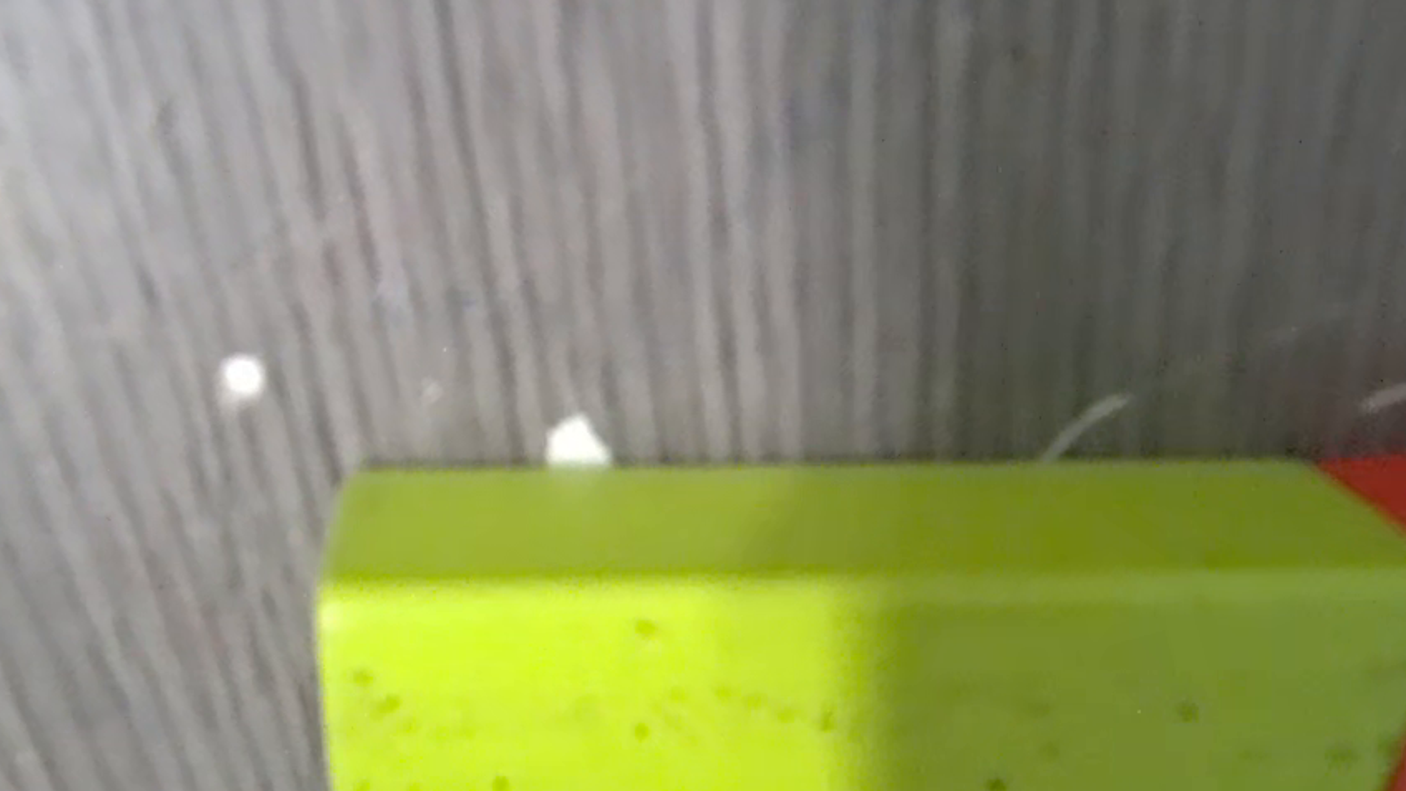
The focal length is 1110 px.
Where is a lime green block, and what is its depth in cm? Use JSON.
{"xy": [773, 740], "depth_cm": 5.8}
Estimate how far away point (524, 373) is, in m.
0.065
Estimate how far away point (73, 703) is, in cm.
7.3
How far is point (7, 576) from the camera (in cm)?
6.9
